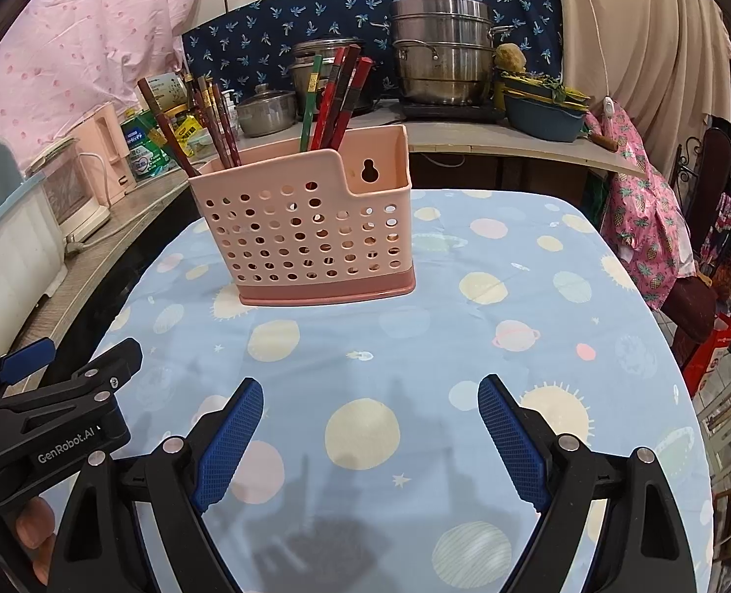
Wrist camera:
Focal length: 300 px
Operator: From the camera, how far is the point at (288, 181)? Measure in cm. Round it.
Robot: 21
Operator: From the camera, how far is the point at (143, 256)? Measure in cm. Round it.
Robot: 52
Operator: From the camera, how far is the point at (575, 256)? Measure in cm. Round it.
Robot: 30
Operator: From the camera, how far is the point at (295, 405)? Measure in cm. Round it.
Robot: 22
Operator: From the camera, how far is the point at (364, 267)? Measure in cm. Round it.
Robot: 27
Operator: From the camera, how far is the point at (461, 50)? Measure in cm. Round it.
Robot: 53
